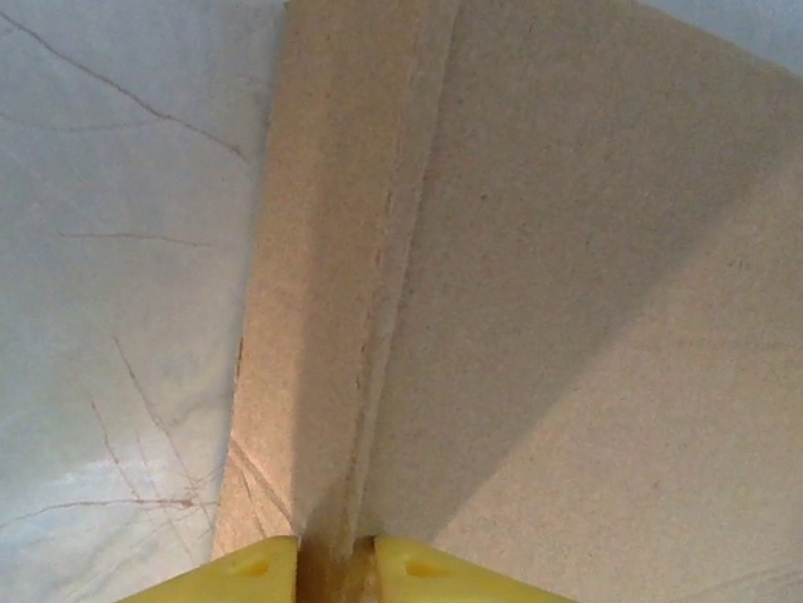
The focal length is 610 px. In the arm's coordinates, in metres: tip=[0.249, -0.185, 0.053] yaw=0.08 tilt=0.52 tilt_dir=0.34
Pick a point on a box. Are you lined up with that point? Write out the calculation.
Box: at (571, 279)
Going straight down, the gripper lands at: (336, 570)
Error right in the picture ≈ 0.036 m
Error up in the picture ≈ 0.043 m
Picture right, in the arm's axes = (cos(yaw), sin(yaw)) = (cos(0.08), sin(0.08)) = (0.997, 0.080)
Picture up, in the arm's axes = (-sin(yaw), cos(yaw)) = (-0.080, 0.997)
Move = error right × picture right + error up × picture up = 0.036 × (0.997, 0.080) + 0.043 × (-0.080, 0.997) = (0.032, 0.046) m
Target = tip + move = (0.249, -0.185) + (0.032, 0.046) = (0.281, -0.139) m
Distance to move = √(0.032² + 0.046²) = 0.056 m
Lined up (within 0.02 m)? 0.056 ≥ 0.02, so no
